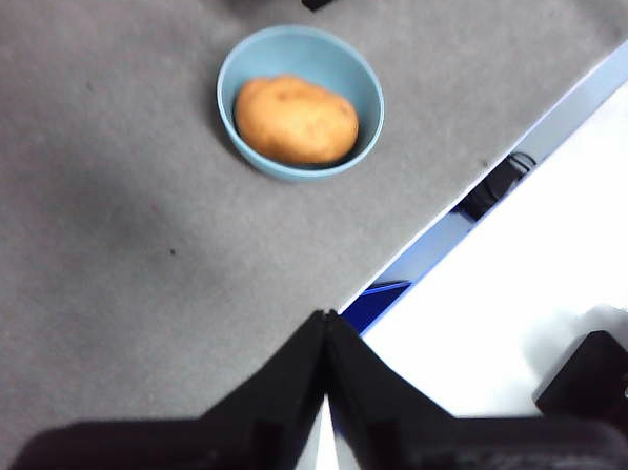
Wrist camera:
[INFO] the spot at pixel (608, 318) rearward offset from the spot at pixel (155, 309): 67 millimetres
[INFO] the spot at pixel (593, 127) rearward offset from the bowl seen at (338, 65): 91 millimetres
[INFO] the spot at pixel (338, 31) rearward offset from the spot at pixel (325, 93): 74 millimetres
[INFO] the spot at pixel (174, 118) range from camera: 376 millimetres
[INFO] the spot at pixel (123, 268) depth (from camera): 336 millimetres
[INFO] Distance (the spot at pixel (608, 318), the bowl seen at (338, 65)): 306 millimetres
